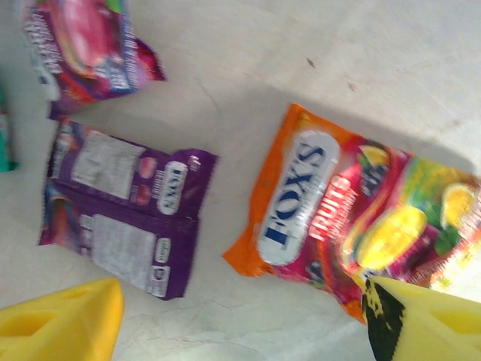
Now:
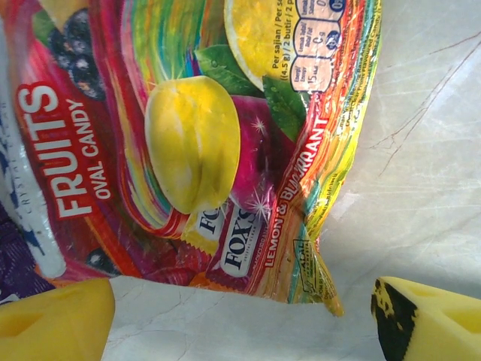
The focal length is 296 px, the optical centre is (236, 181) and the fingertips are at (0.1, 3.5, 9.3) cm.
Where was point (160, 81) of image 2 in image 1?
[406, 204]
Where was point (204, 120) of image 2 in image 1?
[406, 226]
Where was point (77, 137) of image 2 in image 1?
[342, 205]
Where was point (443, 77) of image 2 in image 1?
out of view
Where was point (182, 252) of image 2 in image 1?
[349, 284]
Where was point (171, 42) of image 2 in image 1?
[419, 194]
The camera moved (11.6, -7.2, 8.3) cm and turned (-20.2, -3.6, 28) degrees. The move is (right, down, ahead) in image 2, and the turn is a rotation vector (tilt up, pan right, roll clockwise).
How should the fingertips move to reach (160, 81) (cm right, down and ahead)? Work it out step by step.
Same point in image 1: (406, 204)
Lens distortion: small
Corrected for the turn = (406, 204) rotated by (20.2, 3.6, -28) degrees = (410, 0)
Parallax in x = 410 - 160 = 250 px
Pixels from centre = 410 - 236 = 174 px
Depth = (focal length * move right - pixels from centre * move ahead) / parallax = (296 * 11.6 - 174 * 8.3) / 250 = (3433.6 - 1444.2) / 250 = 1989.4 / 250 = 8.0 cm
Right of the camera = (x - centre x) * depth / focal length = (160 - 236) * 8.0 / 296 = -2.1 cm
Down from the camera = (y - centre y) * depth / focal length = (81 - 181) * 8.0 / 296 = -2.7 cm
From the fingertips = (right, down, depth) - fingertips = (-2.1, -2.7, 8.0) - (0.1, 3.5, 9.3) = (-2.2, -6.2, -1.3) cm
Between the fingers? no
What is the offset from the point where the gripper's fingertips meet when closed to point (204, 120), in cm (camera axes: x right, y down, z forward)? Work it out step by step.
Same point in image 1: (406, 226)
Lens distortion: small
Corrected for the turn = (406, 226) rotated by (20.2, 3.6, -28) degrees = (417, 24)
Parallax in x = 417 - 204 = 213 px
Pixels from centre = 417 - 236 = 181 px
Depth = (focal length * move right - pixels from centre * move ahead) / parallax = (296 * 11.6 - 181 * 8.3) / 213 = (3433.6 - 1502.3) / 213 = 1931.3 / 213 = 9.1 cm
Right of the camera = (x - centre x) * depth / focal length = (204 - 236) * 9.1 / 296 = -1.0 cm
Down from the camera = (y - centre y) * depth / focal length = (120 - 181) * 9.1 / 296 = -1.9 cm
From the fingertips = (right, down, depth) - fingertips = (-1.0, -1.9, 9.1) - (0.1, 3.5, 9.3) = (-1.1, -5.4, -0.2) cm
Between the fingers? no
